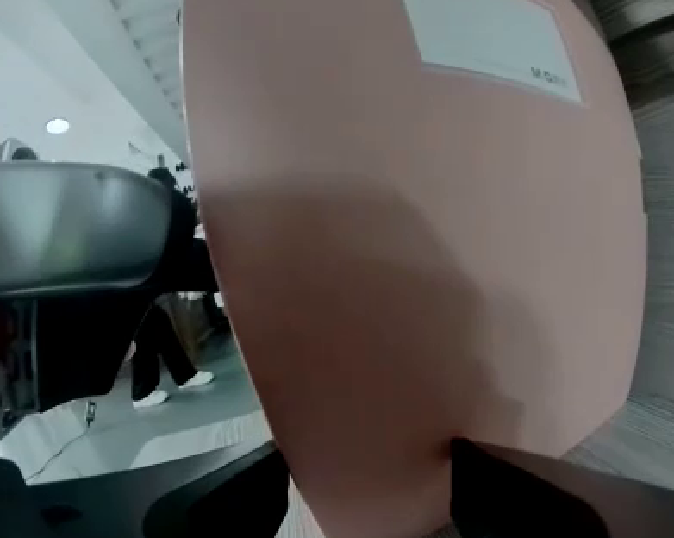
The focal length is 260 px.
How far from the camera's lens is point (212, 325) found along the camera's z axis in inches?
126.64

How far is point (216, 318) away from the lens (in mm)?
3295

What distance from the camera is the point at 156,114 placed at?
2.251m

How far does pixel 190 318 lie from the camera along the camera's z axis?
2342 mm

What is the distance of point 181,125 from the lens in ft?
8.909

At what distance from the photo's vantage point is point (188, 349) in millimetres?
2049
